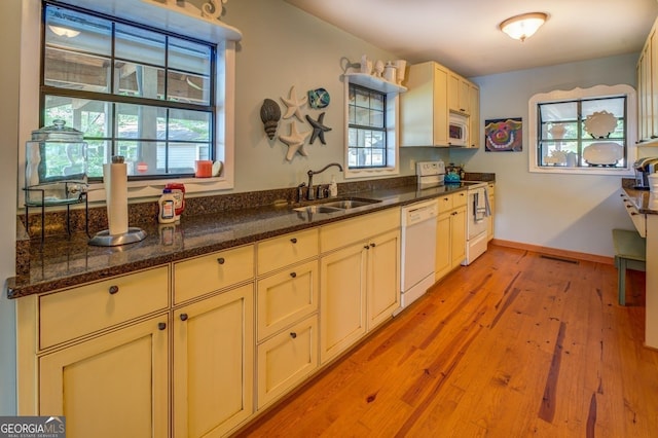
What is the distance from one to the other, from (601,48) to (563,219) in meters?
1.90

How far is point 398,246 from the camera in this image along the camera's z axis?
2.67 metres

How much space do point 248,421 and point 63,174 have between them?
130 cm

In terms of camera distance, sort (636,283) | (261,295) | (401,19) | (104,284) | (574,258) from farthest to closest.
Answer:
(574,258) > (636,283) > (401,19) > (261,295) > (104,284)

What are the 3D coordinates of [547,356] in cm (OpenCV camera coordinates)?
(135, 85, 223)

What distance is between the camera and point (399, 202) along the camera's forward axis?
2623mm

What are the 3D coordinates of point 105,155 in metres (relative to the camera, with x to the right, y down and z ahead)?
(-1.12, -0.32, 1.81)

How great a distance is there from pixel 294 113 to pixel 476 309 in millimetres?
2097

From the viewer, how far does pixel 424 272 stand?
3055mm

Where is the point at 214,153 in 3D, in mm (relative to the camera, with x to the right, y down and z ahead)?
(-709, -404, 2232)

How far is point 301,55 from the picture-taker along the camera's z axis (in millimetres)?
2684

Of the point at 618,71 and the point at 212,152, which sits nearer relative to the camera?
the point at 212,152

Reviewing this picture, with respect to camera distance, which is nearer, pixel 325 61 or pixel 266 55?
pixel 266 55

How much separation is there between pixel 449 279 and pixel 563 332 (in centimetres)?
120

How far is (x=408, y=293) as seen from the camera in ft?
9.24

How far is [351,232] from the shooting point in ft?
7.00

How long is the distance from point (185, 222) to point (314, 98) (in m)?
1.46

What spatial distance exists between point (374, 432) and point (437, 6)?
2.76 metres

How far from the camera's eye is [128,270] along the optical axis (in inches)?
44.2

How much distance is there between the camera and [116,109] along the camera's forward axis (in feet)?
6.00

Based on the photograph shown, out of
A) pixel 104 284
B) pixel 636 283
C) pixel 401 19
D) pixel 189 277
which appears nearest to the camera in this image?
pixel 104 284

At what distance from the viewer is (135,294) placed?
1.16m

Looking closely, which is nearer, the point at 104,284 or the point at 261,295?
the point at 104,284
